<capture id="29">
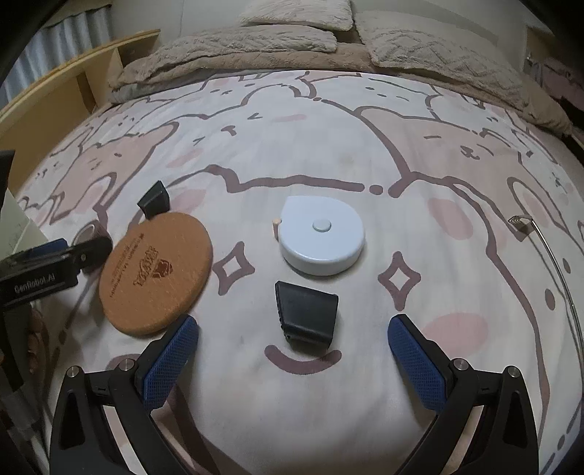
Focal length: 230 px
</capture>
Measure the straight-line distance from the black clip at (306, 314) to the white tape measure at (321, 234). Taking depth into account, the black clip at (306, 314) and the white tape measure at (321, 234) are 5 cm apart.
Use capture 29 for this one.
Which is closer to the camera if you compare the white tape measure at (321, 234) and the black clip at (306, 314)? In the depth comparison of the white tape measure at (321, 234) and the black clip at (306, 314), the closer one is the black clip.
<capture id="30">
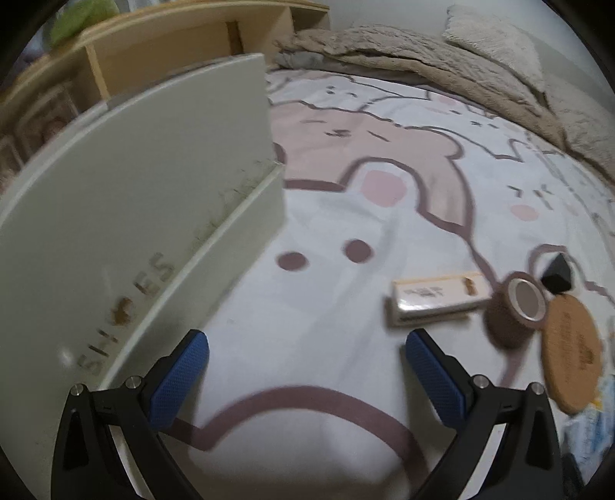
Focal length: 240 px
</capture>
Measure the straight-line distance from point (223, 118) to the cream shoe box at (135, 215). The direct distance between point (223, 118) and the cream shoe box at (135, 215) works out to 5 cm.
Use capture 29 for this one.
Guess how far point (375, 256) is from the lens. From where the picture was taken, point (375, 256) is about 13 cm away.
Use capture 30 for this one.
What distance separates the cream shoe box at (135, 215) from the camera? From the lens, the cream shoe box at (135, 215) is about 7 cm away.
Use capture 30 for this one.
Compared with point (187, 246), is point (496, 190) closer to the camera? no
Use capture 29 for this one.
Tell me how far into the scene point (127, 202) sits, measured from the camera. The estimated depth of point (127, 202) from the camera is 19 cm.
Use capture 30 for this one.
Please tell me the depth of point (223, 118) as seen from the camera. In camera coordinates, point (223, 118) has a depth of 8 cm.
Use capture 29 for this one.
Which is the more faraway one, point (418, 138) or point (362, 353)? Comparing point (418, 138) with point (362, 353), the object at greater depth is point (418, 138).
